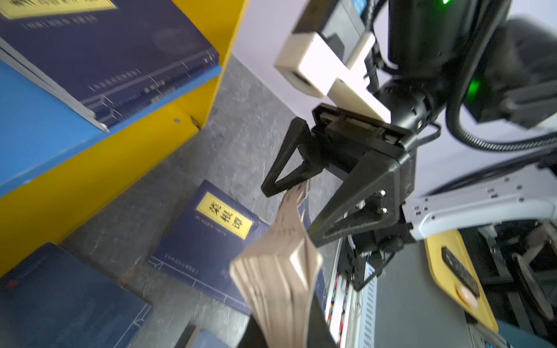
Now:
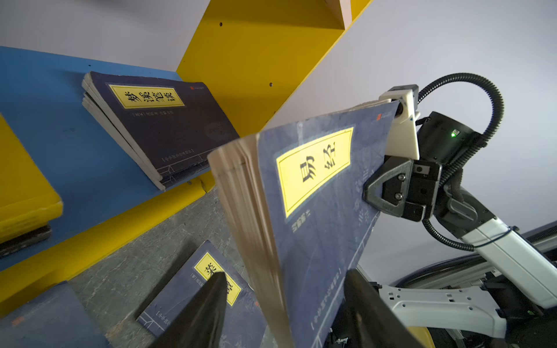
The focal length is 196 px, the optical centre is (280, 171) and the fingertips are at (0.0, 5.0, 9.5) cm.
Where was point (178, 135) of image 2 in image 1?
[111, 52]
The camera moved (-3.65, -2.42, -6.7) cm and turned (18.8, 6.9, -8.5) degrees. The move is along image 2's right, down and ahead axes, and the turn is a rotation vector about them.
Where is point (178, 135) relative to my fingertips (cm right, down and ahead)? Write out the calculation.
In image 1: (111, 52)
Lens distortion: small
Without the rotation = (111, 52) rotated by (-18.8, -6.9, 8.5) degrees = (111, 97)
Disparity in x = 111 - 178 = -67 px
Pixels from centre = 111 - 280 = -169 px
Depth = (focal length · move right - pixels from centre · move ahead) / disparity = (196 · (-3.65) - (-169) · (-6.7)) / (-67) = (-715.4 - 1132.3) / (-67) = -1847.7 / (-67) = 27.6 cm
Right of the camera ≈ -14.5 cm
Down from the camera ≈ -4.7 cm
Offset = (right, down, depth) - fingertips = (-14.5, -4.7, 27.6) - (0.0, 5.0, 9.5) = (-14.5, -9.7, 18.1) cm
Is that point where the fingertips would close? no
